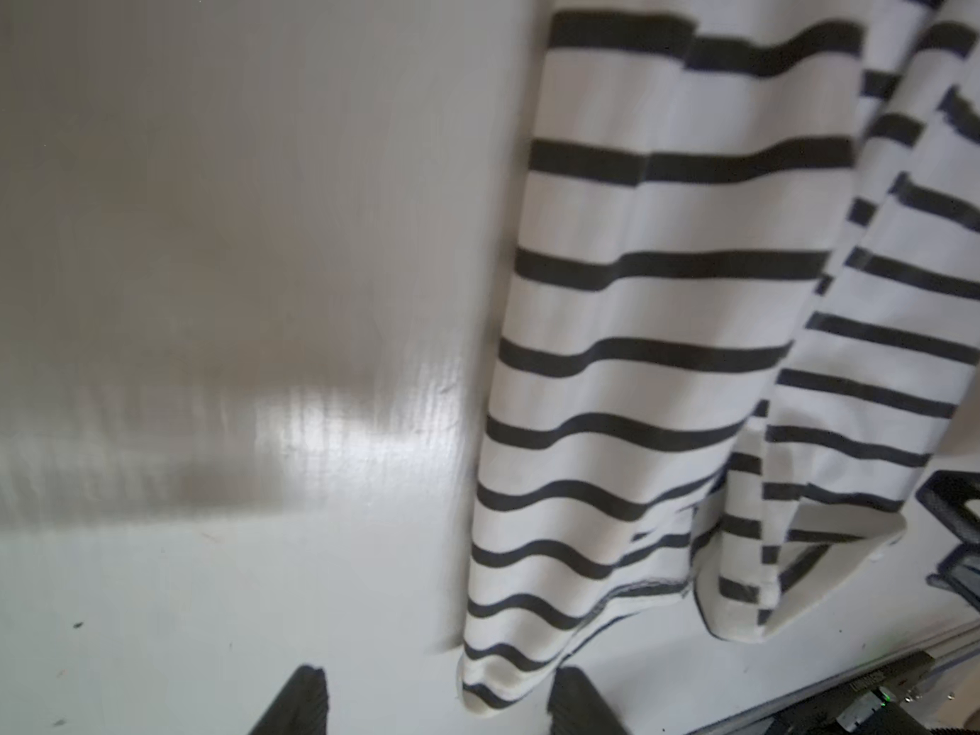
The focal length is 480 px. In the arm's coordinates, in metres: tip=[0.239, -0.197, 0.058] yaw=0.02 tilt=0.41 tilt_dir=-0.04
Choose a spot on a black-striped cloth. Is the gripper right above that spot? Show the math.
Black-striped cloth: at (808, 178)
Going straight down, the gripper lands at: (373, 538)
Gap right in the picture ≈ 0.083 m
Gap up in the picture ≈ 0.084 m
Picture right, in the arm's axes = (cos(yaw), sin(yaw)) = (cos(0.02), sin(0.02)) = (1.000, 0.020)
Picture up, in the arm's axes = (-sin(yaw), cos(yaw)) = (-0.020, 1.000)
Move = gap right * picture right + gap up * picture up = 0.083 * (1.000, 0.020) + 0.084 * (-0.020, 1.000) = (0.081, 0.086) m
Goal = tip + move = (0.239, -0.197) + (0.081, 0.086) = (0.320, -0.111) m
Length of the move = sqrt(0.081^2 + 0.086^2) = 0.118 m
Lined up (within 0.02 m)? 0.118 >= 0.02, so no
